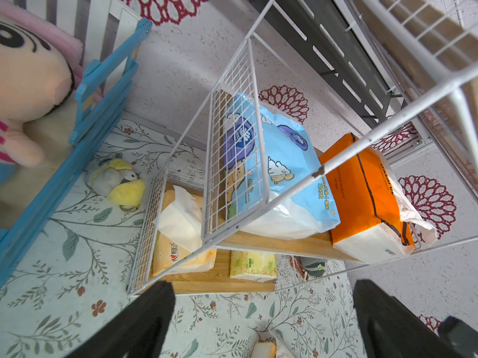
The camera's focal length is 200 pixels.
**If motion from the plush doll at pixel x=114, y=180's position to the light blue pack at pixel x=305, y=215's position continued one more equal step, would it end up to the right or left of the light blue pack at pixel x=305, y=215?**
Right.

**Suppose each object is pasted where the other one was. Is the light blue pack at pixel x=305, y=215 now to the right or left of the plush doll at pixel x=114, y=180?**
Left.

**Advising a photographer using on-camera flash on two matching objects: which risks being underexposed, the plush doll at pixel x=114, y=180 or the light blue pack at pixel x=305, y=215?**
The plush doll.

